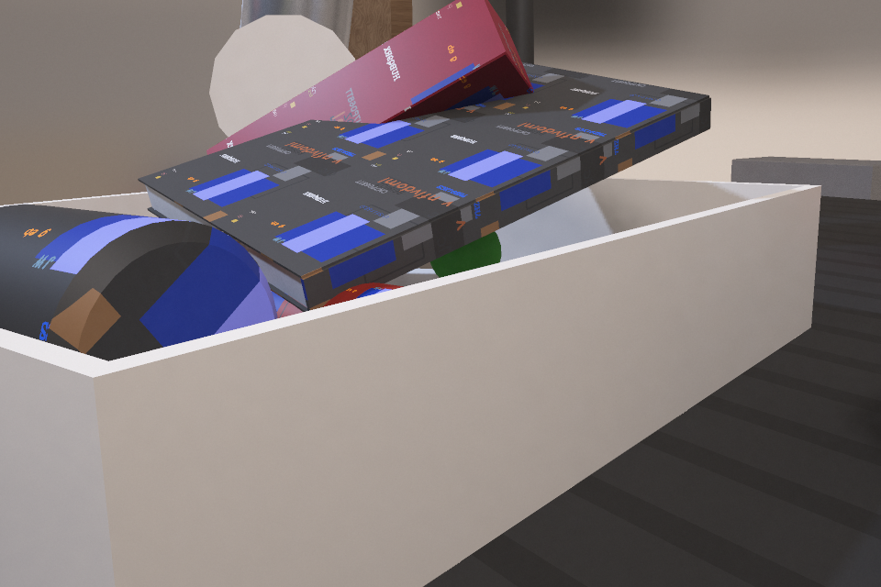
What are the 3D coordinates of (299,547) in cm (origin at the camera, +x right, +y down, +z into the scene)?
(-2.9, 5.3, 18.0)

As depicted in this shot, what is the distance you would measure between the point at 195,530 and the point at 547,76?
1.172 ft

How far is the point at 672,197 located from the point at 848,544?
0.931 feet

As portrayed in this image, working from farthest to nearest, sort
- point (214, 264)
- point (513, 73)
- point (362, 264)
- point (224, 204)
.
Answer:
point (513, 73) → point (224, 204) → point (362, 264) → point (214, 264)

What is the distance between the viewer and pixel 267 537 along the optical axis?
173mm

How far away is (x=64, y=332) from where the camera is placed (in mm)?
233

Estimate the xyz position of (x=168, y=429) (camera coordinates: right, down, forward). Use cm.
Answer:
(-4.8, 2.4, 15.2)

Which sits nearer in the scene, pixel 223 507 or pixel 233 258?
pixel 223 507

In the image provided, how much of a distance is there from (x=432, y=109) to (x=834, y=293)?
0.948 feet

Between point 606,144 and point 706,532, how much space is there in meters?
0.18

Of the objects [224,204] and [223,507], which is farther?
[224,204]

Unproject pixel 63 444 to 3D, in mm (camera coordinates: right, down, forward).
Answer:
(-65, 26, 150)

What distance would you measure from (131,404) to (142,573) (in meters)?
0.03

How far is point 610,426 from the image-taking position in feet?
0.94

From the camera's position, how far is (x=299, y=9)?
63.4 centimetres

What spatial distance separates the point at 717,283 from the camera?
0.35 m

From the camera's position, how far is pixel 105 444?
0.467ft

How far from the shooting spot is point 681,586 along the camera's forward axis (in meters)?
0.21

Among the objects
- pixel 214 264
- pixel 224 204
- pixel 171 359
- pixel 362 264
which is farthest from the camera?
pixel 224 204

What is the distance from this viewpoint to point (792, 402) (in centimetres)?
34.4

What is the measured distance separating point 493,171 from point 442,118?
0.08 meters

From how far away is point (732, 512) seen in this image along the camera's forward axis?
0.826 ft
